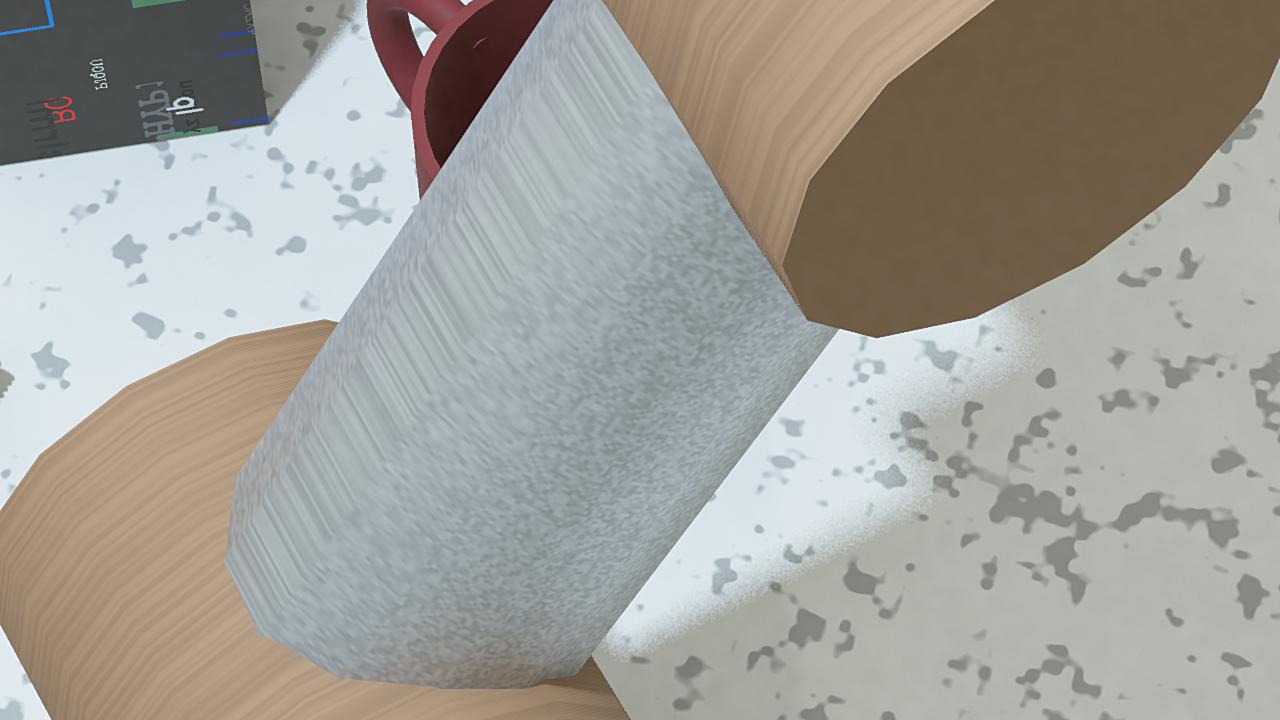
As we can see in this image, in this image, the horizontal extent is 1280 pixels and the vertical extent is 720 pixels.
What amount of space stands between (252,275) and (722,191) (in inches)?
14.17

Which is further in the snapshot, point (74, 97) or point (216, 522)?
point (74, 97)

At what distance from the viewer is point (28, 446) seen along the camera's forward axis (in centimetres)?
107.9

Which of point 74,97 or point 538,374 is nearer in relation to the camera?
point 538,374

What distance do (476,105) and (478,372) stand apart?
11.09 inches

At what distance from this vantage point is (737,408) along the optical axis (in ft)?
2.613

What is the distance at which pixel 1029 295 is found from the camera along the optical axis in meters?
1.096

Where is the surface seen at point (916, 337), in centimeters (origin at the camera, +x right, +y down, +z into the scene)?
(6.6, -0.5, 109.1)

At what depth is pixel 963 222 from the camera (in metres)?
0.750

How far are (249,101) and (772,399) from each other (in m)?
0.338

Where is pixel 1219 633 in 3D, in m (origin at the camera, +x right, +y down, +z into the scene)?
(0.133, 0.063, 1.049)

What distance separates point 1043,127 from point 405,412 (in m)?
0.135

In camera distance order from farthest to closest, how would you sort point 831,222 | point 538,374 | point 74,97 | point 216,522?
1. point 74,97
2. point 216,522
3. point 538,374
4. point 831,222

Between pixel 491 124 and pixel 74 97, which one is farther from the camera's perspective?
pixel 74 97

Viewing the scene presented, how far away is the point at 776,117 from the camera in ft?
2.354

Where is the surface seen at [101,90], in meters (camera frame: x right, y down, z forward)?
(-0.130, -0.065, 1.099)

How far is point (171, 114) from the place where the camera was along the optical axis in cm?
111.3

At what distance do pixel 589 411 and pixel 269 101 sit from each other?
35.5cm

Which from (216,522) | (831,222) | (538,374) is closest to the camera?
(831,222)

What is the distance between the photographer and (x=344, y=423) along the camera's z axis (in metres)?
0.820

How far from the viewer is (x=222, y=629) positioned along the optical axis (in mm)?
845

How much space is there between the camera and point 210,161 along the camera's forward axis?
1.119 meters

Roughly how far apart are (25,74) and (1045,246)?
385 mm
